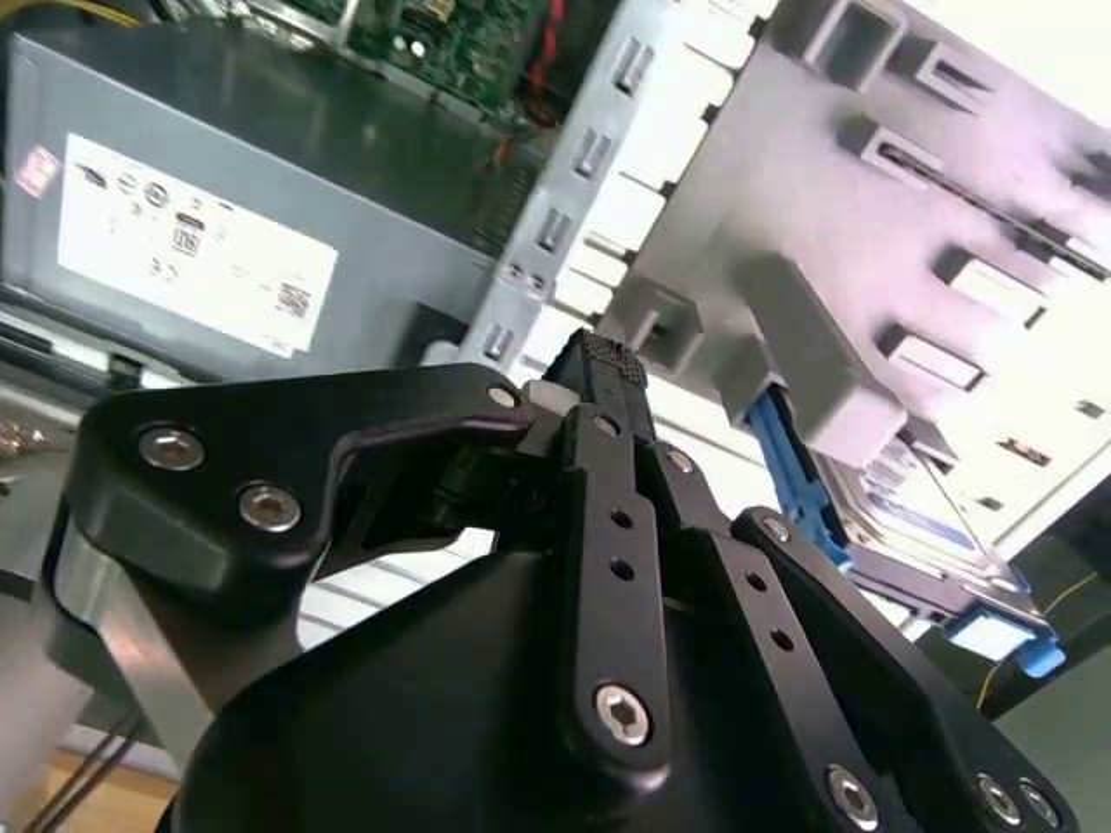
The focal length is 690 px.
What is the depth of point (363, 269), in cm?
20.6
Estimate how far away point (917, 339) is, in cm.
36.2
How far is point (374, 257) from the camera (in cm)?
20.4
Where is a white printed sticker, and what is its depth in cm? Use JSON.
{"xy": [148, 235], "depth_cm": 20.3}
